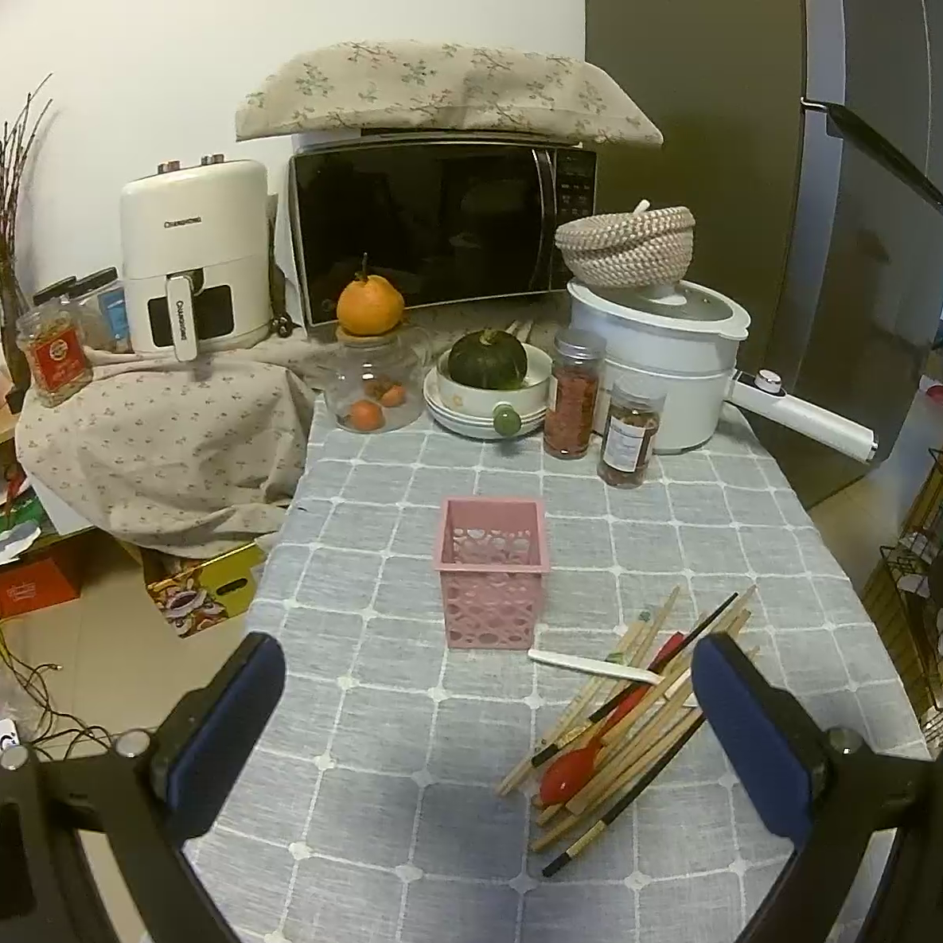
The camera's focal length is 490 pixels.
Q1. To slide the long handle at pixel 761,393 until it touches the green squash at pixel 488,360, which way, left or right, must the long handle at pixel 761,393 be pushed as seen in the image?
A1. Left

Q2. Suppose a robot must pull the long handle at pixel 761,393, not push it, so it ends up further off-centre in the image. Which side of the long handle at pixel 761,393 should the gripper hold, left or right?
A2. Right

